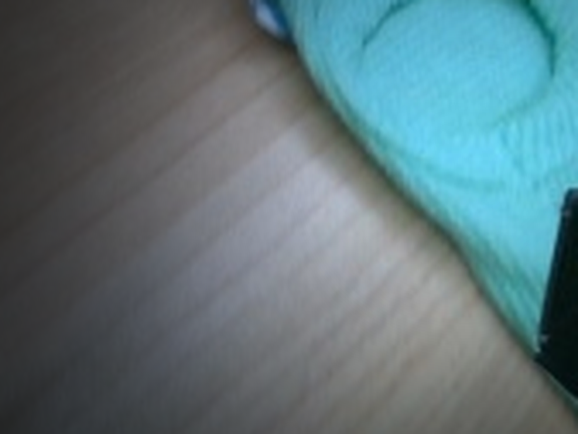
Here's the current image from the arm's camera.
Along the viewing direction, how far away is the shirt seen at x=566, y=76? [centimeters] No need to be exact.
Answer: 19
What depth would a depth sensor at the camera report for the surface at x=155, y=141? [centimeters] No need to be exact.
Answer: 17
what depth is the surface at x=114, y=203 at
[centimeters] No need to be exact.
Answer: 16
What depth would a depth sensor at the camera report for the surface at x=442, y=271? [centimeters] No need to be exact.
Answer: 17
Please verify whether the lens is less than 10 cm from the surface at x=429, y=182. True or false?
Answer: false
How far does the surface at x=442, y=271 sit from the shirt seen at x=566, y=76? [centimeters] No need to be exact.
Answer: 6
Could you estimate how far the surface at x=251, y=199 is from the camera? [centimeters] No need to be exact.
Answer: 17
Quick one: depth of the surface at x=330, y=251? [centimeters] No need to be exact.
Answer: 16
